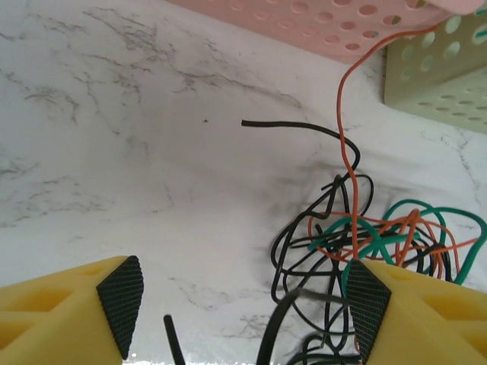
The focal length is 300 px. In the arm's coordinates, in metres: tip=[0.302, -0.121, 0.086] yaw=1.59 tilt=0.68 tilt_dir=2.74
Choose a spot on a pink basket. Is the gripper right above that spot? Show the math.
Pink basket: pixel (337, 30)
Where the gripper would land: (204, 247)
Offset right in the picture ≈ 0.064 m
Offset up in the picture ≈ 0.120 m
Picture right, in the arm's axes = (cos(yaw), sin(yaw)) = (cos(1.59), sin(1.59)) = (-0.019, 1.000)
Picture up, in the arm's axes = (-sin(yaw), cos(yaw)) = (-1.000, -0.019)
Move = offset right × picture right + offset up × picture up = 0.064 × (-0.019, 1.000) + 0.120 × (-1.000, -0.019) = (-0.121, 0.062) m
Target = tip + move = (0.302, -0.121) + (-0.121, 0.062) = (0.181, -0.059) m
Distance to move = √((-0.121)² + 0.062²) = 0.136 m
Lined up (within 0.02 m)? 0.136 ≥ 0.02, so no
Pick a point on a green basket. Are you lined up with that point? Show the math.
Green basket: pixel (437, 68)
Where the gripper would land: (204, 247)
Offset right in the picture ≈ 0.118 m
Offset up in the picture ≈ 0.099 m
Picture right, in the arm's axes = (cos(yaw), sin(yaw)) = (cos(1.59), sin(1.59)) = (-0.019, 1.000)
Picture up, in the arm's axes = (-sin(yaw), cos(yaw)) = (-1.000, -0.019)
Move = offset right × picture right + offset up × picture up = 0.118 × (-0.019, 1.000) + 0.099 × (-1.000, -0.019) = (-0.101, 0.116) m
Target = tip + move = (0.302, -0.121) + (-0.101, 0.116) = (0.201, -0.005) m
Distance to move = √((-0.101)² + 0.116²) = 0.154 m
Lined up (within 0.02 m)? 0.154 ≥ 0.02, so no
